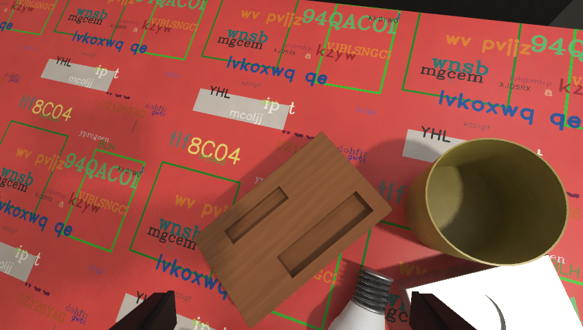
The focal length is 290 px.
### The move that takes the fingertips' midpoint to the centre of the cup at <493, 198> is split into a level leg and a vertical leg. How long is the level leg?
110 millimetres

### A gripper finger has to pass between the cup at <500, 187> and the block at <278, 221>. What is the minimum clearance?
14 millimetres

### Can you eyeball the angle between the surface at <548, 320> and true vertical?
90°

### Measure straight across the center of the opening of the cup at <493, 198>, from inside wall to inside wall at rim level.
74 millimetres

